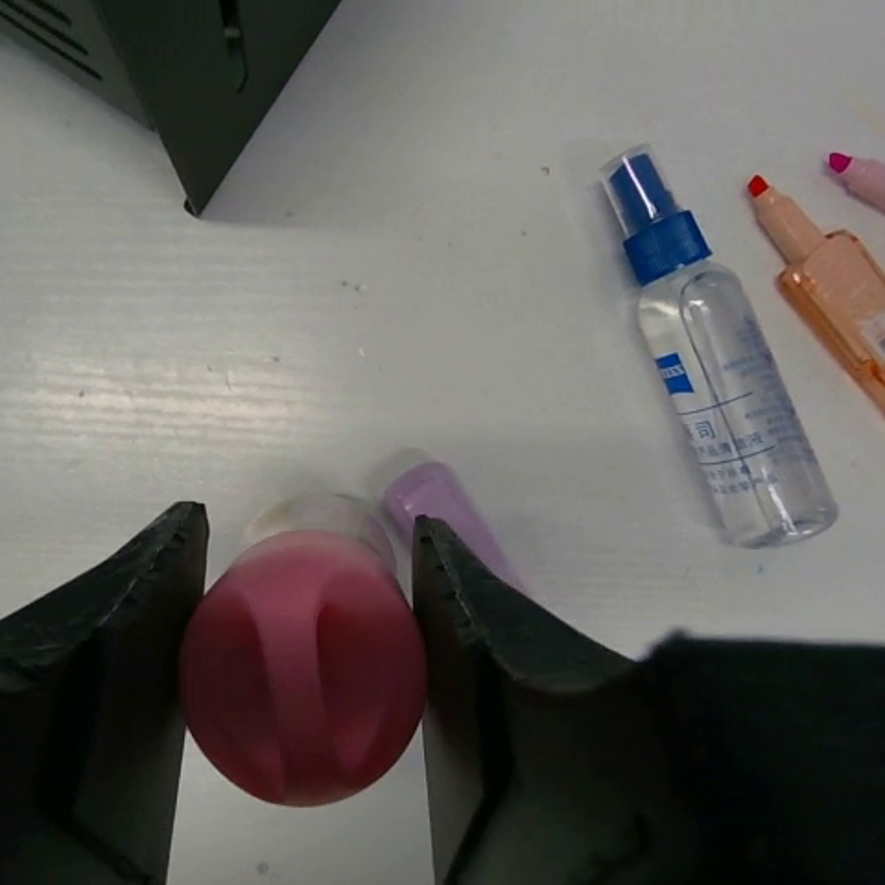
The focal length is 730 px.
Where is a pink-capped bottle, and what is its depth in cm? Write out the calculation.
Location: (303, 673)
Endpoints: (182, 690), (413, 620)
Size in pixels = √((413 - 182)² + (690 - 620)²) = 241 px
Physical size ≈ 3.5 cm
Distance from the camera = focal length · physical size / size in pixels = 730 · 3.5 / 241 = 10.6 cm
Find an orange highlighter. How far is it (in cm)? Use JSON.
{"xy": [856, 332], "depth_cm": 23.5}
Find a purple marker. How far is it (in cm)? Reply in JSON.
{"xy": [434, 489], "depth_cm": 23.2}
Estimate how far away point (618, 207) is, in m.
0.230
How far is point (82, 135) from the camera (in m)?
0.236
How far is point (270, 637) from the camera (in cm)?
9.8
